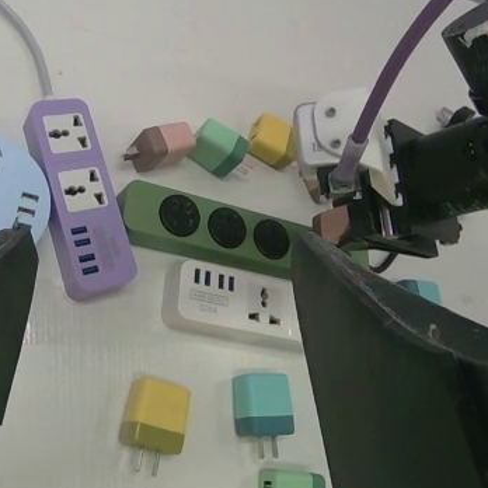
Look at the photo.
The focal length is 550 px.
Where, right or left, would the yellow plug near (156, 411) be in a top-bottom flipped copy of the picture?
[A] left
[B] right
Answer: A
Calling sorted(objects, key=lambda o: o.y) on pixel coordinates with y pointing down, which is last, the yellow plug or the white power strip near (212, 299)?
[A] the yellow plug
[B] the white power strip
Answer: A
